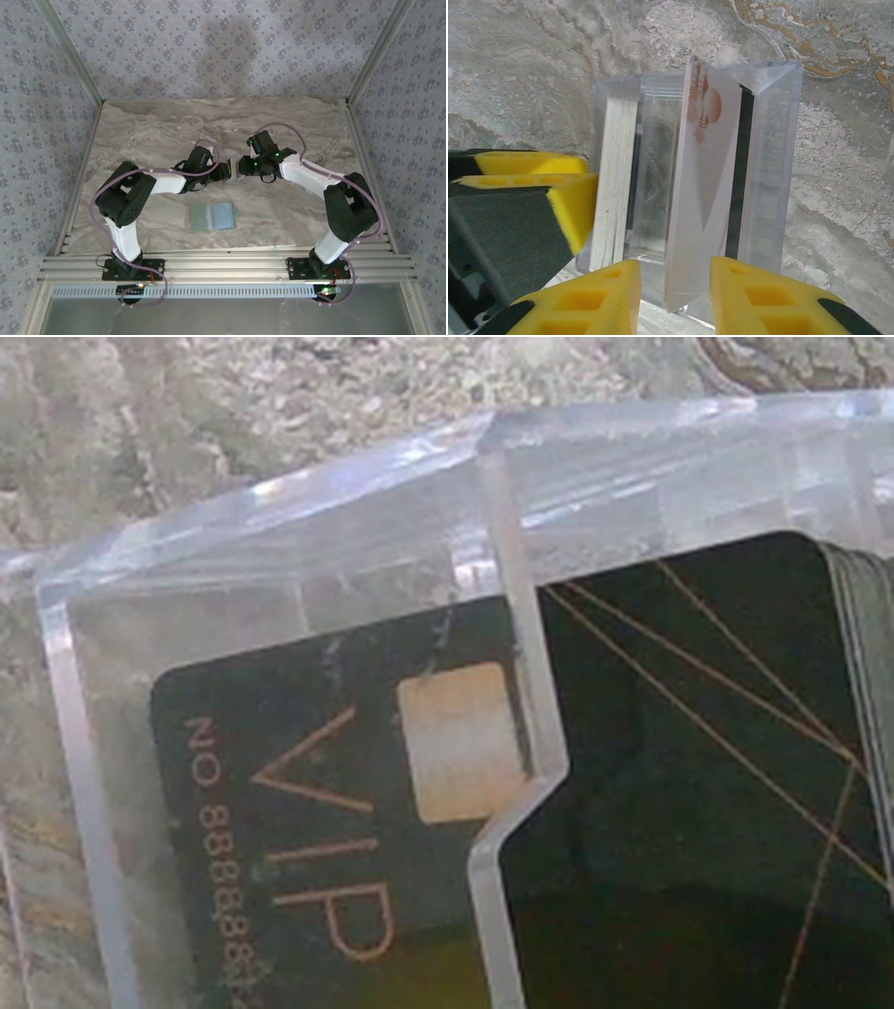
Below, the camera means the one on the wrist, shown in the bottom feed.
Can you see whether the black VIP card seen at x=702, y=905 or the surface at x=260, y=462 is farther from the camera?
surface at x=260, y=462
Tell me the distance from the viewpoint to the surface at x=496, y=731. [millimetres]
92
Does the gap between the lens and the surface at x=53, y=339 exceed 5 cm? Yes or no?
yes
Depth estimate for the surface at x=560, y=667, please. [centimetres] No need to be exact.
9
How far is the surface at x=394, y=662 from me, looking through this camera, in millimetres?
96
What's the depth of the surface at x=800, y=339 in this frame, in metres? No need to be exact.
0.20
